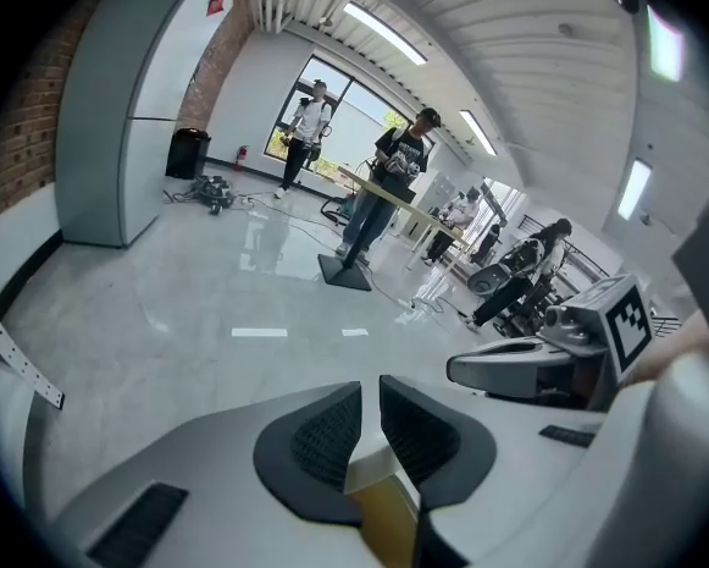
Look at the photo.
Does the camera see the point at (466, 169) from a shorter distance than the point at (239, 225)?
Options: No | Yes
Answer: No
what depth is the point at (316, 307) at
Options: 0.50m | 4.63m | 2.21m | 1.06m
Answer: 1.06m
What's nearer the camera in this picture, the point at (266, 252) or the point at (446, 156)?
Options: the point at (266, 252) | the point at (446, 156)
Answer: the point at (266, 252)
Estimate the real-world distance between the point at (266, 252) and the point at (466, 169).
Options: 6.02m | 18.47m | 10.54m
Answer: 6.02m
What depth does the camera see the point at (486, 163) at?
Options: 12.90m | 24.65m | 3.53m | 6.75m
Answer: 3.53m
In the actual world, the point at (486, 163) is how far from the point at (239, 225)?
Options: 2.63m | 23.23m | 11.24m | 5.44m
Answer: 5.44m
